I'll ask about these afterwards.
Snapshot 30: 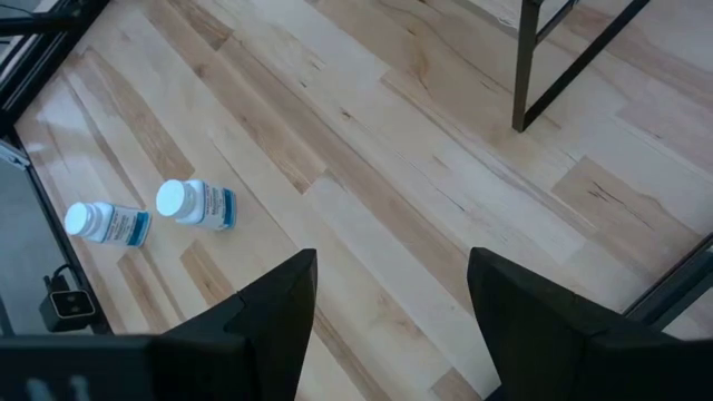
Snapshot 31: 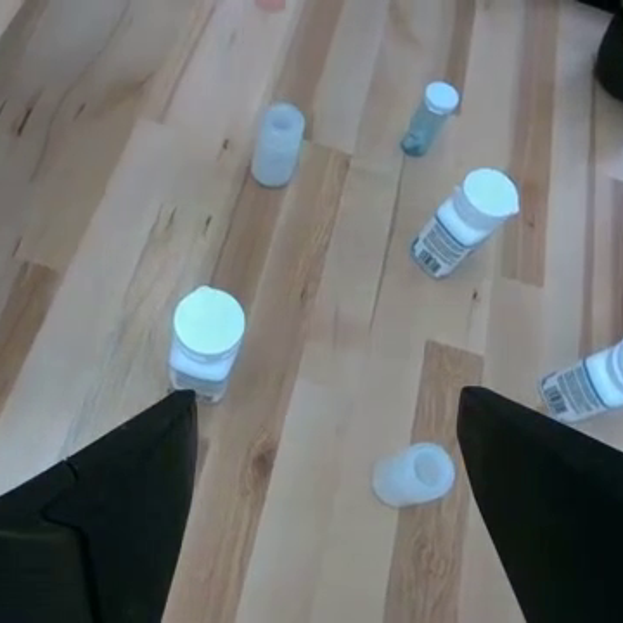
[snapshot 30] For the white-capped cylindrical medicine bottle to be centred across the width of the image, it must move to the right.
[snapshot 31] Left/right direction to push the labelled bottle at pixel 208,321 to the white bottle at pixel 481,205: right.
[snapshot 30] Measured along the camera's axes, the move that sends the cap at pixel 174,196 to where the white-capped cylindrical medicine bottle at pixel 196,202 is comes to 1.8cm to the right, 0.6cm down and 1.2cm forward.
